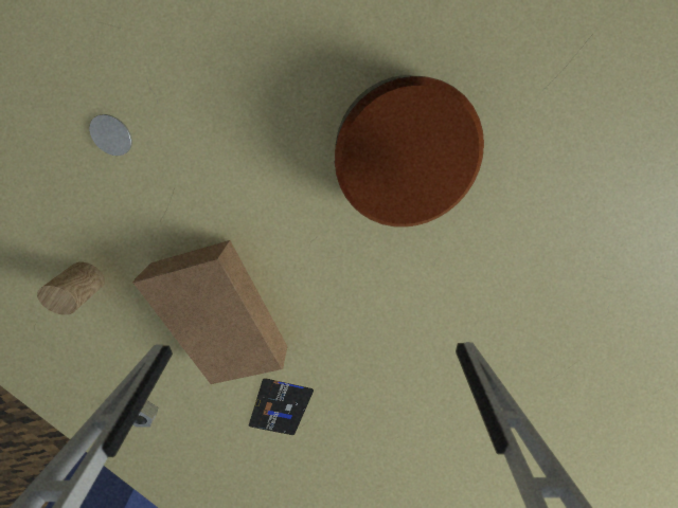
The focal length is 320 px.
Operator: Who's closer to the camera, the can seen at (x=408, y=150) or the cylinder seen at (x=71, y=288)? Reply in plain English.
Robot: Between the cylinder seen at (x=71, y=288) and the can seen at (x=408, y=150), the nearer to the camera turns out to be the can.
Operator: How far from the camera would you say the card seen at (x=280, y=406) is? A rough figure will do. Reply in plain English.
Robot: Relative to the camera, the card seen at (x=280, y=406) sits at a depth of 0.35 m.
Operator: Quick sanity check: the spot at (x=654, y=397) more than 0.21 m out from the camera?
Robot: yes
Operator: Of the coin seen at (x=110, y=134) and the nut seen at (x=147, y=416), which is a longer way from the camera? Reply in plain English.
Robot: Of the coin seen at (x=110, y=134) and the nut seen at (x=147, y=416), the one farther from the camera is the nut.
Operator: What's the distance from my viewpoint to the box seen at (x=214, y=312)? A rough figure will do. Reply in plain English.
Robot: Seen from the camera, the box seen at (x=214, y=312) lies at a depth of 0.25 m.
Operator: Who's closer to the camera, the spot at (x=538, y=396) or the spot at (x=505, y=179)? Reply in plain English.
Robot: Between the spot at (x=538, y=396) and the spot at (x=505, y=179), the lens is nearest to the spot at (x=505, y=179).
